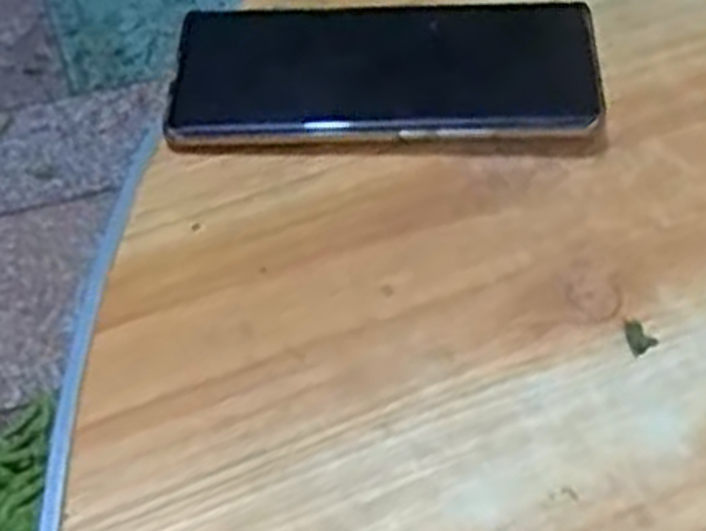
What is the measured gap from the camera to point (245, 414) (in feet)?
1.121

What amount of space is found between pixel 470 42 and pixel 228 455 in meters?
0.199

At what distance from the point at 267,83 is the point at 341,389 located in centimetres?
13.9

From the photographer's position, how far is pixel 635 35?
0.449 m

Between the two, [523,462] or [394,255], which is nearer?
[523,462]

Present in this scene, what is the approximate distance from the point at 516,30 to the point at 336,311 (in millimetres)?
151

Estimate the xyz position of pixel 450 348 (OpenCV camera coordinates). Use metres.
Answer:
(0.032, 0.027, 0.354)

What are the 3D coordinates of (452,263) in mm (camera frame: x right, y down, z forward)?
(35, 0, 376)

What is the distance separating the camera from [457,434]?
1.094 feet

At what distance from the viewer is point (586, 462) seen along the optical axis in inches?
12.83

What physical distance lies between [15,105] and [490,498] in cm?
119.9

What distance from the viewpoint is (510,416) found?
337 mm

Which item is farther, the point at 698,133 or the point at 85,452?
the point at 698,133

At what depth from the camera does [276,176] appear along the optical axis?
1.337 feet

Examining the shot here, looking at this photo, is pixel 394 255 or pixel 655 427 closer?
pixel 655 427

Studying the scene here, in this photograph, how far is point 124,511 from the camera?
0.322m

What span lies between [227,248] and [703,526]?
184mm

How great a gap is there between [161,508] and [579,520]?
123 mm

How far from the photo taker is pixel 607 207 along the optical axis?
390 mm

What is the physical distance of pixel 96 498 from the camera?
1.062 feet

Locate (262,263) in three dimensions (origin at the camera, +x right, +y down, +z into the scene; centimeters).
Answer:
(-3.1, 0.0, 38.2)
